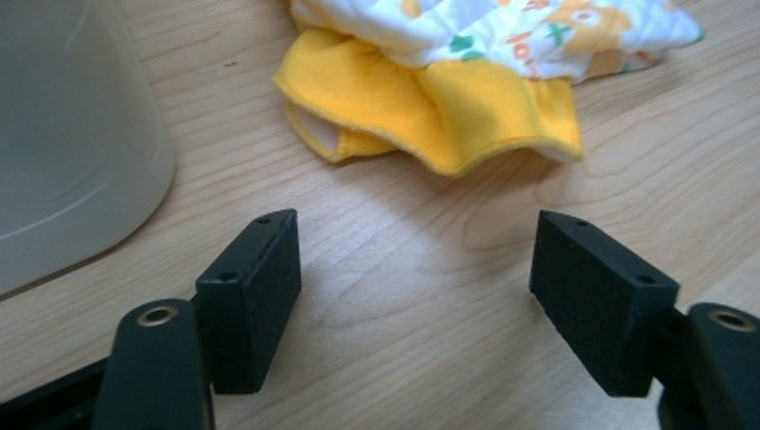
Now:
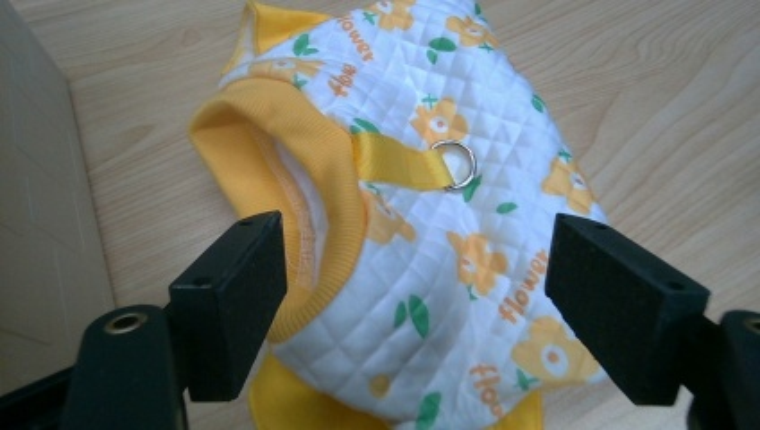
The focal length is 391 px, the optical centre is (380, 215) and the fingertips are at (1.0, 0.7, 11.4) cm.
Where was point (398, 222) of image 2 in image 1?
out of view
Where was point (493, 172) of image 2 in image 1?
out of view
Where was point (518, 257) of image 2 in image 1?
out of view
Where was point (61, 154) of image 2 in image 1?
out of view
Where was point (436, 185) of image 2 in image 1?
out of view
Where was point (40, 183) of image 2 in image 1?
out of view
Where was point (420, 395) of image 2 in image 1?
[452, 32]
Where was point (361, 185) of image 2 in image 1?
out of view
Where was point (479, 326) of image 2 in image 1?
[509, 15]
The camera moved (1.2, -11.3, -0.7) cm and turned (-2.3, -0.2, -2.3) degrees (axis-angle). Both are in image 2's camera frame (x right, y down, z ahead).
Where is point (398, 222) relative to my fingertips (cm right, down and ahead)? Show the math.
In image 1: out of view, so can't triangulate
Estimated depth: about 13.8 cm
Right of the camera = (x - centre x) * depth / focal length = (398 - 380) * 13.8 / 391 = 0.6 cm
Down from the camera = (y - centre y) * depth / focal length = (222 - 215) * 13.8 / 391 = 0.2 cm
Offset = (right, down, depth) - fingertips = (0.6, 0.2, 13.8) - (1.0, 0.7, 11.4) = (-0.4, -0.5, 2.4) cm
Between the fingers? no
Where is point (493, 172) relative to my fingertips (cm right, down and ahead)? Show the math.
In image 1: out of view, so can't triangulate
Estimated depth: about 17.2 cm
Right of the camera = (x - centre x) * depth / focal length = (493 - 380) * 17.2 / 391 = 5.0 cm
Down from the camera = (y - centre y) * depth / focal length = (172 - 215) * 17.2 / 391 = -1.9 cm
Offset = (right, down, depth) - fingertips = (5.0, -1.9, 17.2) - (1.0, 0.7, 11.4) = (4.0, -2.6, 5.8) cm
Between the fingers? no
